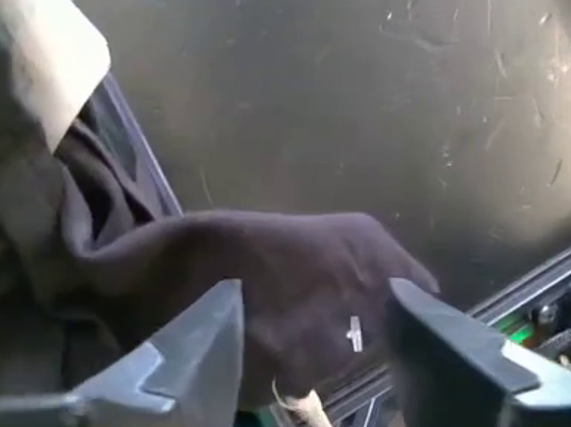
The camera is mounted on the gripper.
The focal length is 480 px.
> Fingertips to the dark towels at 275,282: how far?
2.0 cm
